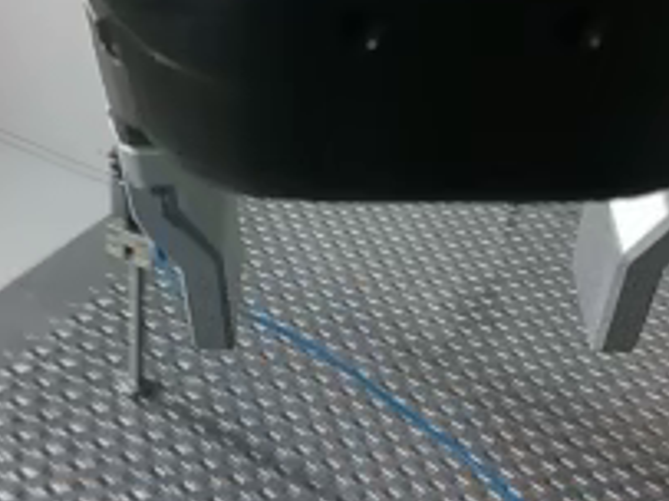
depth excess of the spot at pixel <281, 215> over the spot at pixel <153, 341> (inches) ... 5.2
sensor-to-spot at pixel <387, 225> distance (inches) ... 31.2
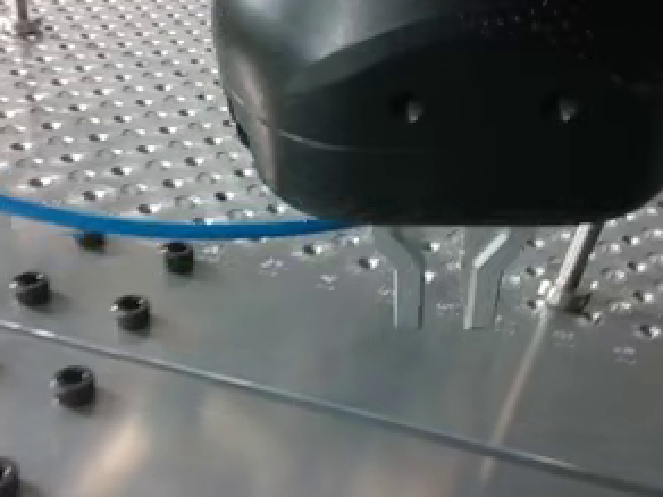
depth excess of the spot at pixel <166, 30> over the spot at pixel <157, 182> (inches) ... 5.4
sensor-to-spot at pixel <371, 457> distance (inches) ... 6.7
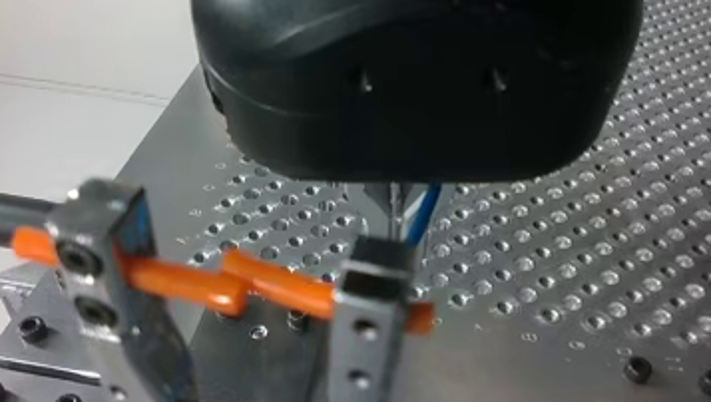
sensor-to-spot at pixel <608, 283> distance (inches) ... 11.3
